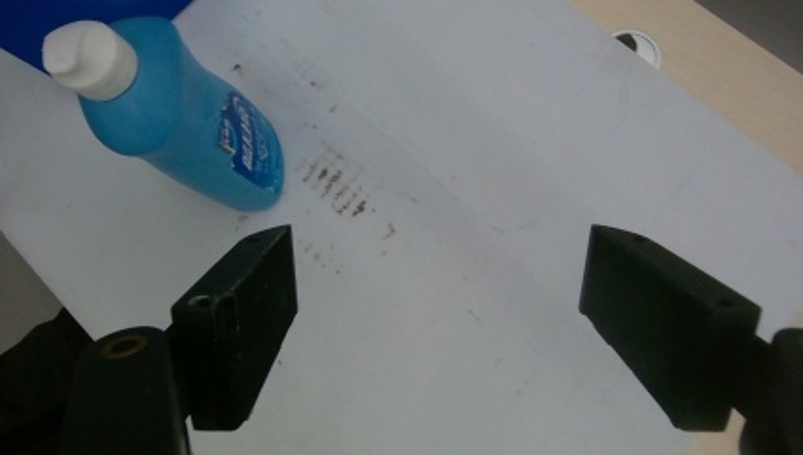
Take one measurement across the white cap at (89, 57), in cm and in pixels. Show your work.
Physical size: about 3.2 cm
Opposite edges: (73, 88), (107, 25)
Size in pixels = sqrt((107 - 73)^2 + (88 - 25)^2) = 72 px
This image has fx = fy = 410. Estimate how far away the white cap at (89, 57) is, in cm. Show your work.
Depth = focal length * physical size / size in pixels = 410 * 3.2 / 72 = 18.2 cm
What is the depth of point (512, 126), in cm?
35.7
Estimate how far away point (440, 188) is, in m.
0.35
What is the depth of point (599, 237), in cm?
9.5
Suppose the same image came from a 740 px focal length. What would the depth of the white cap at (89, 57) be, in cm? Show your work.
Depth = focal length * physical size / size in pixels = 740 * 3.2 / 72 = 32.9 cm
